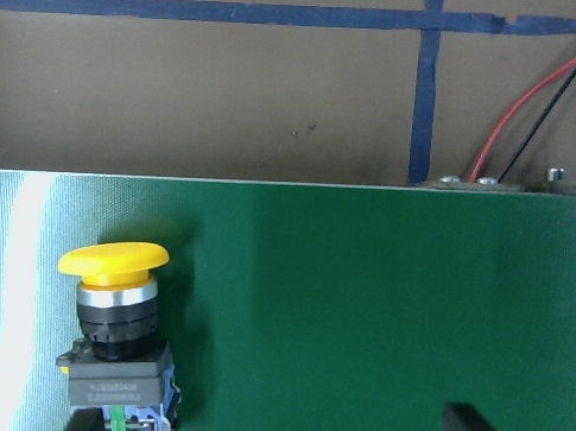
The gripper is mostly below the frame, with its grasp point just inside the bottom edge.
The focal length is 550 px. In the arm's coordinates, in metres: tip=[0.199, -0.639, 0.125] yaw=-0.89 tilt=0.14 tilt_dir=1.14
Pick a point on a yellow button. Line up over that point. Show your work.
Yellow button: at (120, 264)
Going straight down, the gripper lands at: (270, 373)
Error right in the image ≈ -0.052 m
Error up in the image ≈ 0.045 m
Image right, in the arm's axes = (cos(yaw), sin(yaw)) = (cos(-0.89), sin(-0.89)) = (0.629, -0.777)
Image up, in the arm's axes = (-sin(yaw), cos(yaw)) = (0.777, 0.629)
Move = error right × image right + error up × image up = -0.052 × (0.629, -0.777) + 0.045 × (0.777, 0.629) = (0.002, 0.069) m
Target = tip + move = (0.199, -0.639) + (0.002, 0.069) = (0.201, -0.570) m
Distance to move = √(0.002² + 0.069²) = 0.069 m
Already lined up (within 0.02 m)? 0.069 ≥ 0.02, so no
